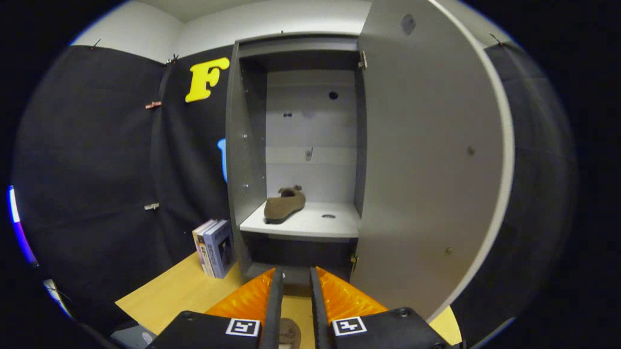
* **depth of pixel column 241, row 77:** 50.3 centimetres.
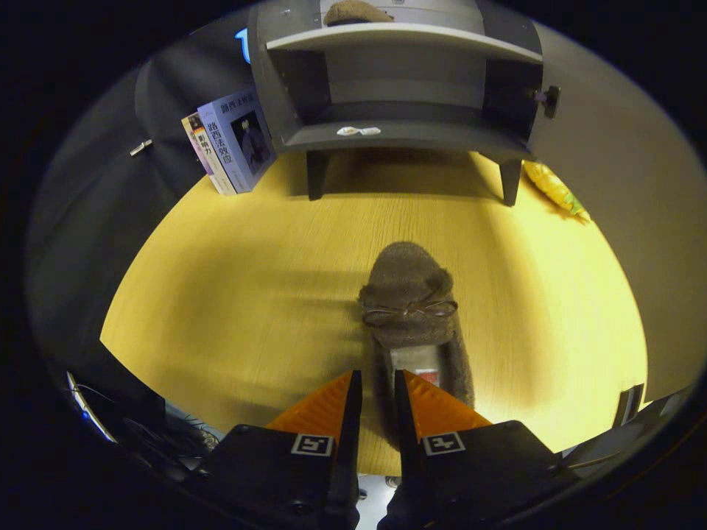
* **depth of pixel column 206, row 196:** 47.3 centimetres.
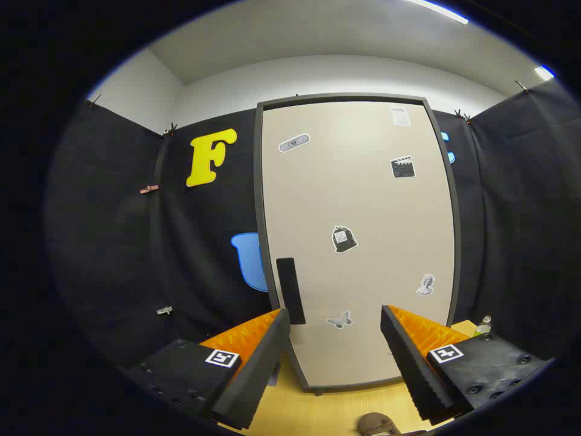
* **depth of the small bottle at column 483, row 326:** 32.6 centimetres.
